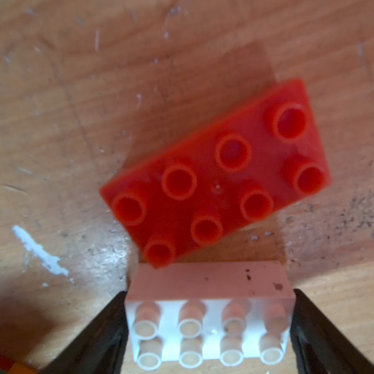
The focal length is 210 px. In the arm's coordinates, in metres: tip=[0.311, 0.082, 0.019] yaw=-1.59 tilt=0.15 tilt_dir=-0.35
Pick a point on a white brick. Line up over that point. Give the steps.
White brick: pixel (209, 330)
Where the gripper would land: (212, 302)
Error right in the image: about -0.002 m
Error up in the image: about -0.001 m
Image right, in the arm's axes = (cos(yaw), sin(yaw)) = (cos(-1.59), sin(-1.59)) = (-0.019, -1.000)
Image up, in the arm's axes = (-sin(yaw), cos(yaw)) = (1.000, -0.019)
Move = error right * image right + error up * image up = -0.002 * (-0.019, -1.000) + (-0.001) * (1.000, -0.019) = (-0.001, 0.002) m
Target = tip + move = (0.311, 0.082) + (-0.001, 0.002) = (0.310, 0.084) m
Length of the move = sqrt((-0.001)^2 + 0.002^2) = 0.002 m
Lined up already (within 0.02 m)? 0.002 < 0.02, so yes
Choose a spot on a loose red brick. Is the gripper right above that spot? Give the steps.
Loose red brick: pixel (216, 174)
Where the gripper would land: (212, 302)
Error right in the image: about 0.000 m
Error up in the image: about 0.061 m
Image right, in the arm's axes = (cos(yaw), sin(yaw)) = (cos(-1.59), sin(-1.59)) = (-0.019, -1.000)
Image up, in the arm's axes = (-sin(yaw), cos(yaw)) = (1.000, -0.019)
Move = error right * image right + error up * image up = 0.000 * (-0.019, -1.000) + 0.061 * (1.000, -0.019) = (0.061, -0.001) m
Target = tip + move = (0.311, 0.082) + (0.061, -0.001) = (0.372, 0.081) m
Length of the move = sqrt(0.061^2 + (-0.001)^2) = 0.061 m
Lined up (within 0.02 m)? 0.061 >= 0.02, so no
